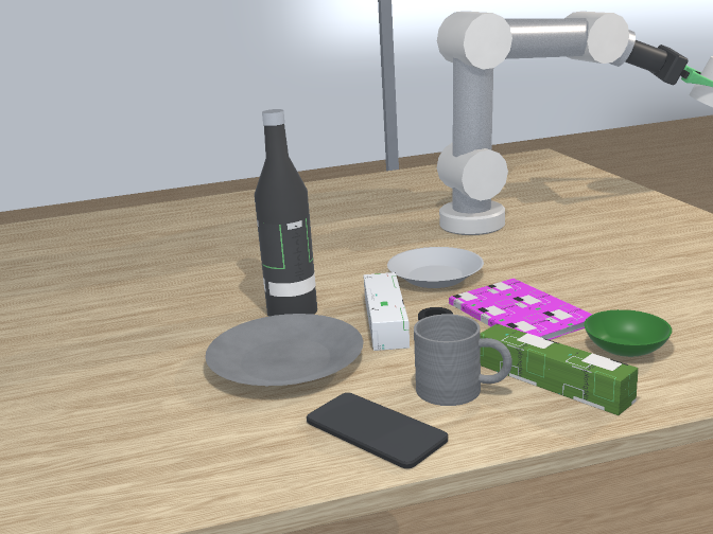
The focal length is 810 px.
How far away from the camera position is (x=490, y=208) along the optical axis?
4.972 ft

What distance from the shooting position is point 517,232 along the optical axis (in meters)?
1.487

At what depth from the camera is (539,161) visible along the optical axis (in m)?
1.948

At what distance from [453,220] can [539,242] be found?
15.8 cm

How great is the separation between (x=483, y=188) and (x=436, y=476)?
2.453 ft

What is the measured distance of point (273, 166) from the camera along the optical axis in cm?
111.8

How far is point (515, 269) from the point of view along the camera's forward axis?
51.99 inches

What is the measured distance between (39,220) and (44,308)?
53.5cm

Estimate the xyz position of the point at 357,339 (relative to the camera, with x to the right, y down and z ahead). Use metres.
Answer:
(0.001, 0.096, 1.071)

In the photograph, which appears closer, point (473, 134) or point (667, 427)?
point (667, 427)

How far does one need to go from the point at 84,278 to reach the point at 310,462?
72.4 cm

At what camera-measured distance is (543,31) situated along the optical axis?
1.467 meters

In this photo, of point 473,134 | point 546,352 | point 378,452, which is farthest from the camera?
point 473,134

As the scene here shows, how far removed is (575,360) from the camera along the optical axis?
93.5cm

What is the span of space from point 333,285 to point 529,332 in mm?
348

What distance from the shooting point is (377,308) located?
110.8cm

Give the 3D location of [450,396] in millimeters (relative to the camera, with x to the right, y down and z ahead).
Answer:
(107, 149, 938)

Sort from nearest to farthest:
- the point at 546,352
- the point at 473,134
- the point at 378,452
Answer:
the point at 378,452 → the point at 546,352 → the point at 473,134

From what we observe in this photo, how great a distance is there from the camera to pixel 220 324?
46.78 inches

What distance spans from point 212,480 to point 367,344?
0.335 meters

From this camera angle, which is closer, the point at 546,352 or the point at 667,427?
the point at 667,427

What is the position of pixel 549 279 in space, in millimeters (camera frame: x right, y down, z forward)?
(297, 19, 1275)
